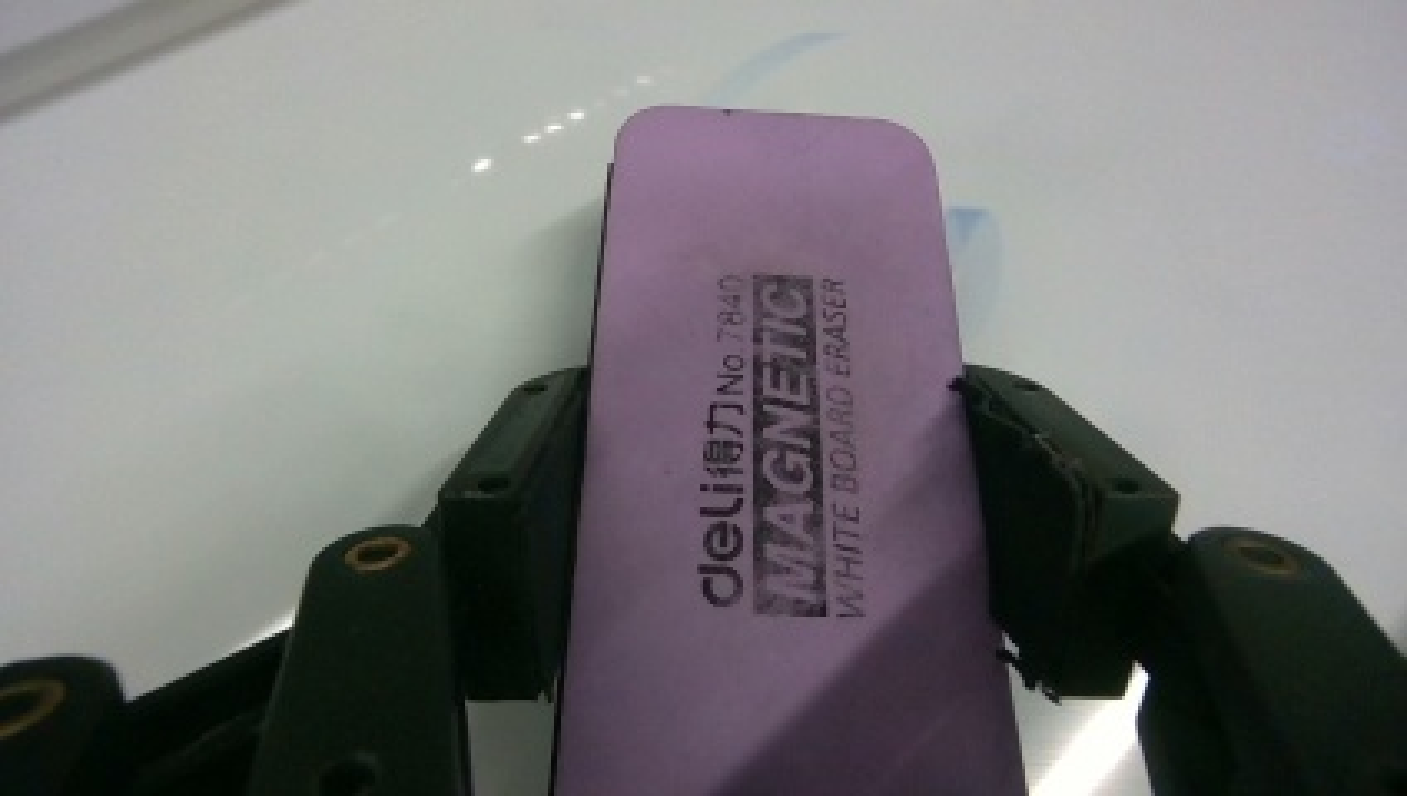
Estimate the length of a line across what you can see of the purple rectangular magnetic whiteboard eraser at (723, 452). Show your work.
Real size ~ 4.5 cm
Endpoints: (589, 452), (967, 452)
Size in the image = 967 - 589 = 378 px
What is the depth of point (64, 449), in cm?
11.7
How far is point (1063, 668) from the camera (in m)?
0.07
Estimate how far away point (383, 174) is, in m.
0.14
